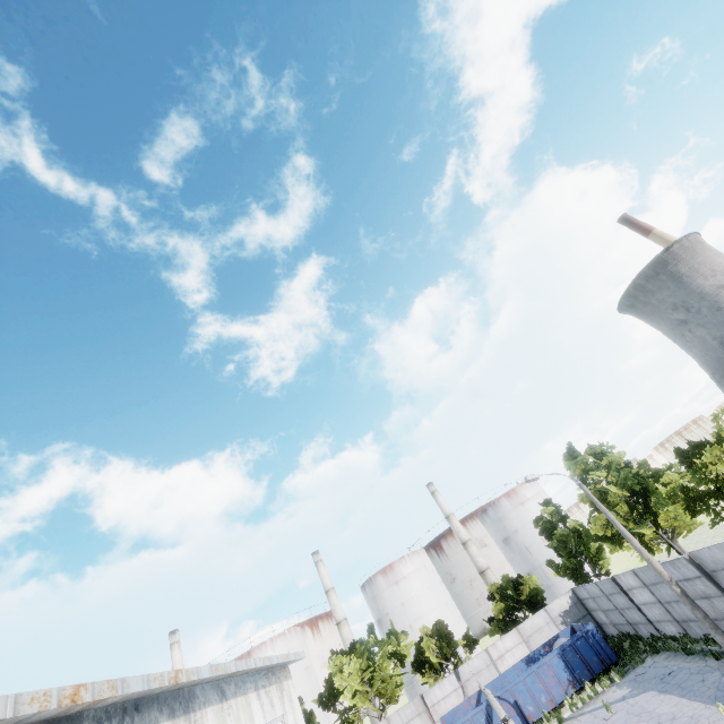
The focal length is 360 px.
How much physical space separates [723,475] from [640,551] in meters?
5.35

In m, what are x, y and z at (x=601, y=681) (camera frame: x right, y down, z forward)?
(14.25, 19.04, 21.56)

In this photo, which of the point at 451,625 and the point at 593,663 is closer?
the point at 593,663

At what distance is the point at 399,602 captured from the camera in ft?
186

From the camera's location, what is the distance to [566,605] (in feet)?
99.0

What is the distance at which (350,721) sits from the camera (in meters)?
32.5

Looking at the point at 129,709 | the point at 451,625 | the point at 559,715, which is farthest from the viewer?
the point at 451,625

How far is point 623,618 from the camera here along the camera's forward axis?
82.5 ft

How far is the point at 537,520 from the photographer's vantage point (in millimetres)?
34750

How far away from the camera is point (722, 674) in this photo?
1516 cm

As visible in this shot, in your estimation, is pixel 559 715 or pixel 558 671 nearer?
pixel 559 715

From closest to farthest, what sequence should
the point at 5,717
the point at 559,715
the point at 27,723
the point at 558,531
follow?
the point at 5,717 → the point at 27,723 → the point at 559,715 → the point at 558,531

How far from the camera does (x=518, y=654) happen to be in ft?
94.5

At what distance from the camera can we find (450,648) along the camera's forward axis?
32.8 meters

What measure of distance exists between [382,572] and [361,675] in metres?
28.9

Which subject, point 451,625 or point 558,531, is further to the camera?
point 451,625

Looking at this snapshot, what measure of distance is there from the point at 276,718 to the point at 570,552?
32423mm

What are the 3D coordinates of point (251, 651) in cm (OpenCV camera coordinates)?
(-1694, 4439, 5559)

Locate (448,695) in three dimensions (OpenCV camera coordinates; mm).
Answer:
(6660, 25639, 27859)

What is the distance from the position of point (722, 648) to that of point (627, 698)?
5159 mm

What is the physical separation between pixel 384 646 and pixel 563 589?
36359mm

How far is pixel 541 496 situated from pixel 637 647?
148 ft

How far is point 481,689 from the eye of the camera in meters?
24.6
